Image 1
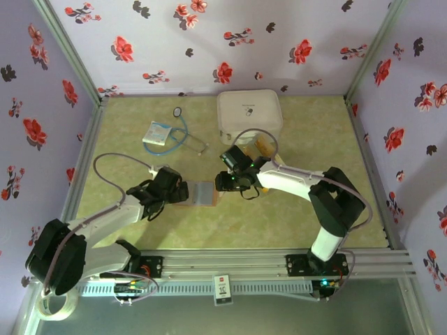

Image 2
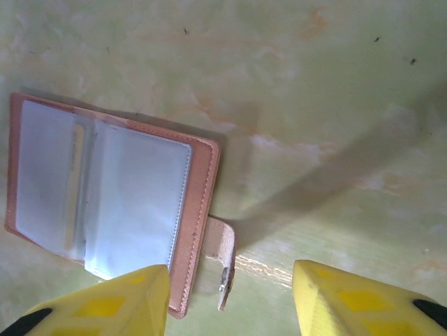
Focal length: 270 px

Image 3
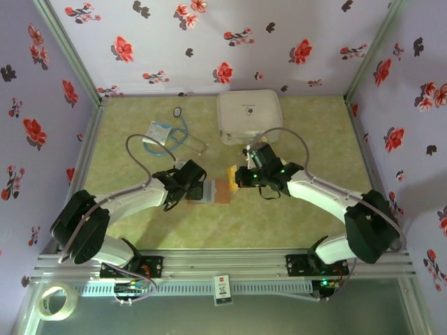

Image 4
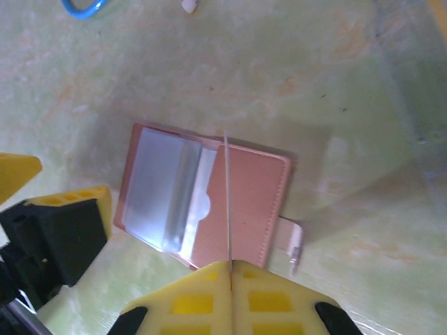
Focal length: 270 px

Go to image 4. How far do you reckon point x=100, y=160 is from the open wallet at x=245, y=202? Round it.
7 inches.
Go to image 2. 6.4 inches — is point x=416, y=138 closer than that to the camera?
Yes.
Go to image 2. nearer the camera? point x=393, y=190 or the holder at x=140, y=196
Point x=393, y=190.
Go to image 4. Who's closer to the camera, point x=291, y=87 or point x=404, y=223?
Point x=404, y=223.
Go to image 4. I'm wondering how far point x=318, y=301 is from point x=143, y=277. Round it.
9 inches.
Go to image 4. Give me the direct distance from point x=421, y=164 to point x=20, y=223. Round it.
9 inches.
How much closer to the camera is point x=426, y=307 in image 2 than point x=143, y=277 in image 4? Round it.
8 inches.
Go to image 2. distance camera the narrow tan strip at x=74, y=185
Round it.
7 inches.
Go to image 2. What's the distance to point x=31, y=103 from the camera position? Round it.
7 inches.
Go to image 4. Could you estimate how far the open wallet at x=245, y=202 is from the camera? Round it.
8 inches.
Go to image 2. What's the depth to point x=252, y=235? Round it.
6 inches.
